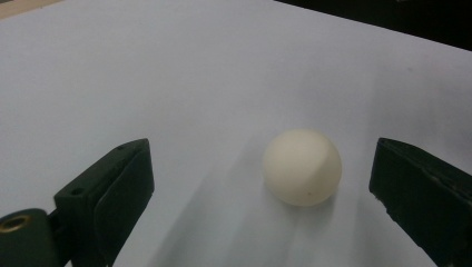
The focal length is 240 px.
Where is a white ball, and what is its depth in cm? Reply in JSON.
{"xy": [302, 159], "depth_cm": 11.2}
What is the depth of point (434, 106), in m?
0.209
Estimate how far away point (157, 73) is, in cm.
20.9
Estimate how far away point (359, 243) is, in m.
0.125
